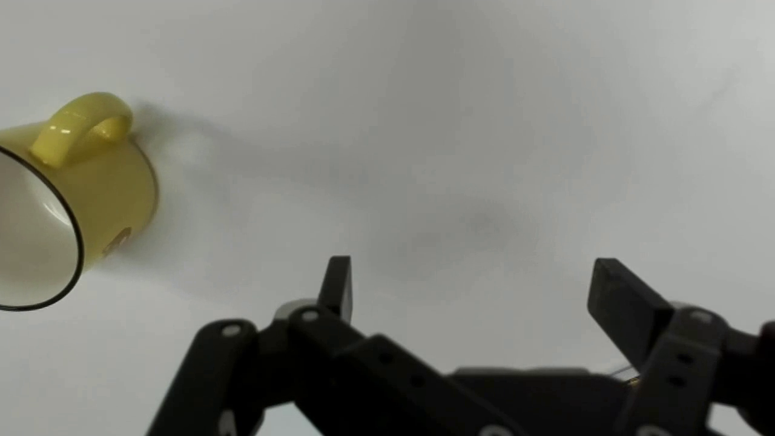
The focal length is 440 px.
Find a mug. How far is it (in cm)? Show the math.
Location: (79, 189)
Opposite edges: (79, 97), (79, 278)
Span in pixels = 278 - 97 = 181 px
Physical span ≈ 9.2 cm
Depth = focal length × physical span / span in pixels = 440 × 9.2 / 181 = 22.4 cm
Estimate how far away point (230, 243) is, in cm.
31.5
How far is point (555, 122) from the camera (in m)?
0.274
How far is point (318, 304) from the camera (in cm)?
12.2
